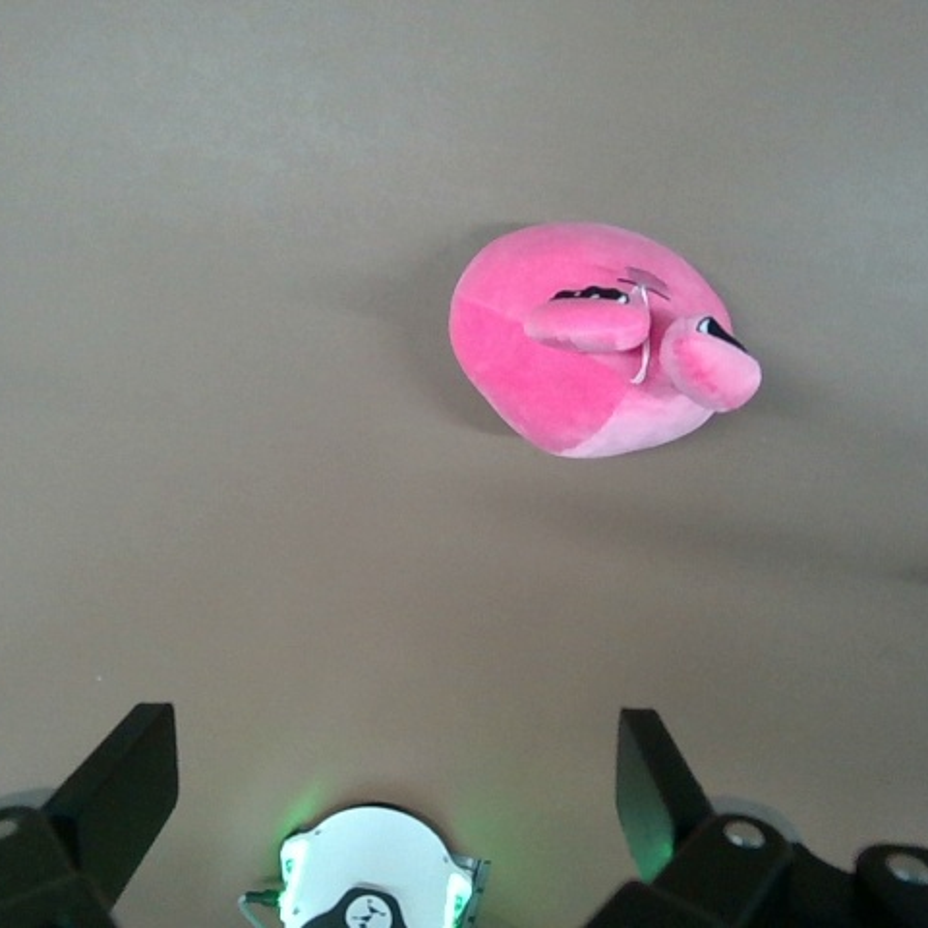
For alignment with the toy @ column 596, row 339, would you move the gripper left or right? Compared with the jaws, the toy @ column 596, row 339 is off to the right.
How far must I push the gripper forward so the fingertips line up with the toy @ column 596, row 339? The axial distance from the jaws to the toy @ column 596, row 339 is 22.2 centimetres.
Where is the toy @ column 596, row 339 vertically relative to where my hand is pointing, in the wrist camera image? The gripper's vertical error to the toy @ column 596, row 339, expressed in its own frame, is 11.0 centimetres up.
